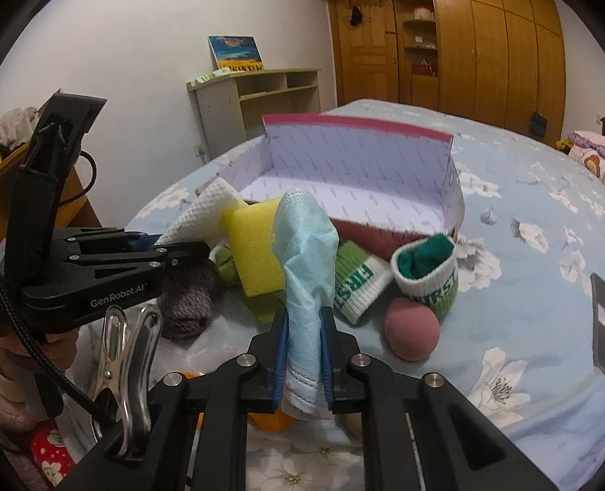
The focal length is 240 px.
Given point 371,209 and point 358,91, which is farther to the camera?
point 358,91

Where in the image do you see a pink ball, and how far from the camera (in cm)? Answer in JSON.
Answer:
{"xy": [413, 328], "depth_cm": 13.7}

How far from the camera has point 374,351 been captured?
154 millimetres

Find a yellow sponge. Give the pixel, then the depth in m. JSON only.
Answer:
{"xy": [254, 252], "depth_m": 0.169}

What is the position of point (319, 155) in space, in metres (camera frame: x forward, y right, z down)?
(0.343, 0.025, -0.136)

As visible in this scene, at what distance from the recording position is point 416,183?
0.300m

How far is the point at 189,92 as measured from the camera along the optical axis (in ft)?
3.994

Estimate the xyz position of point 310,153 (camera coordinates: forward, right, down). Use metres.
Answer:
(0.349, 0.012, -0.140)

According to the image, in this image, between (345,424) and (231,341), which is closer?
(345,424)

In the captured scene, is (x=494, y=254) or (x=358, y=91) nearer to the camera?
(x=494, y=254)

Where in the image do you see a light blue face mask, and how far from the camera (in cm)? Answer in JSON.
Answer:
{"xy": [305, 259], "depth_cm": 11.0}

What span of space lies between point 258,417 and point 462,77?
298.4 cm

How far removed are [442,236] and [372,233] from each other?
0.187 ft

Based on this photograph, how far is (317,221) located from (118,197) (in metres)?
1.457

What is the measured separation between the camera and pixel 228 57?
129.4 centimetres

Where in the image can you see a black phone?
[604, 323]

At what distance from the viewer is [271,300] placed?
0.191m

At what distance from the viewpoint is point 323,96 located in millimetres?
2752

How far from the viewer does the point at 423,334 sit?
133 mm

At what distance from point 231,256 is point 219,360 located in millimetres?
98

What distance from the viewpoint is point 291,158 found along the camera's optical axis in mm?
370
